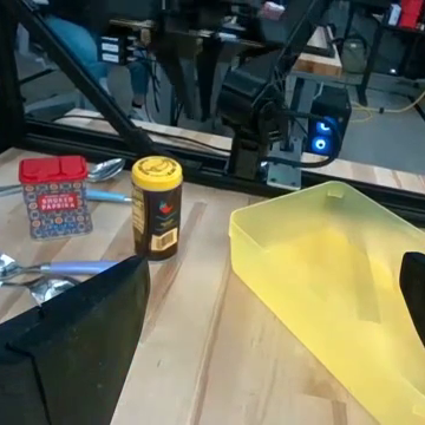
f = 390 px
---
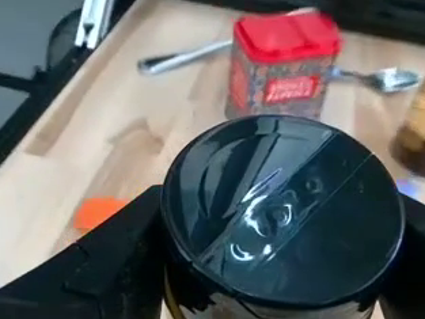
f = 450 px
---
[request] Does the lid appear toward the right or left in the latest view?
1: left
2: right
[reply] 2
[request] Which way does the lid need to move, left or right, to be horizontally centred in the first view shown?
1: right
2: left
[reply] 1
